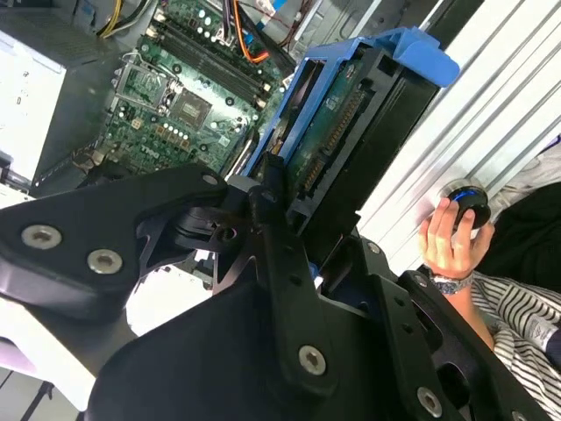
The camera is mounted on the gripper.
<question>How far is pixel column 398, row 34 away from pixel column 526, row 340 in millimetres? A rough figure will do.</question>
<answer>About 811mm</answer>
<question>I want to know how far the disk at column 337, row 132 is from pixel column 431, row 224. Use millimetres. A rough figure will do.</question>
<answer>About 453mm</answer>
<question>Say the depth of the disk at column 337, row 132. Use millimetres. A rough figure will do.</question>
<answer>About 114mm</answer>
